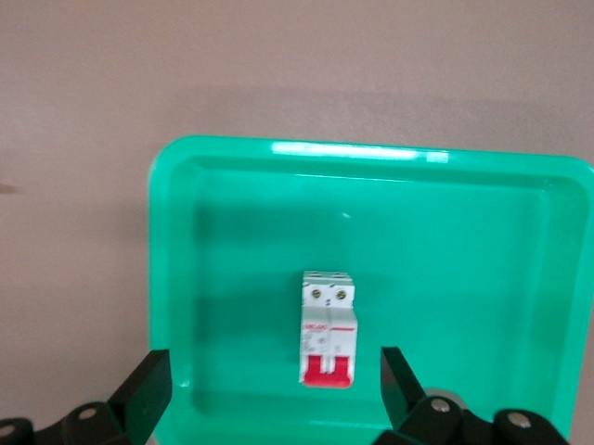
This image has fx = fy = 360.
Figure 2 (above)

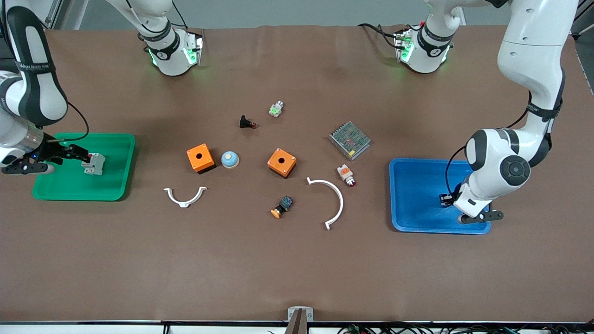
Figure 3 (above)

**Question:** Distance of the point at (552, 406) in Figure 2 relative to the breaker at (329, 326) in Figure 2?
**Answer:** 196 mm

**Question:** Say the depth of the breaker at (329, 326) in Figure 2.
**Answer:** 235 mm

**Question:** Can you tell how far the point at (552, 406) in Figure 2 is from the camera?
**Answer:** 276 mm

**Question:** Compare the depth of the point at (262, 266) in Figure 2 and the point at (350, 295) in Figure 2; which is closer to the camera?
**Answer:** the point at (350, 295) in Figure 2

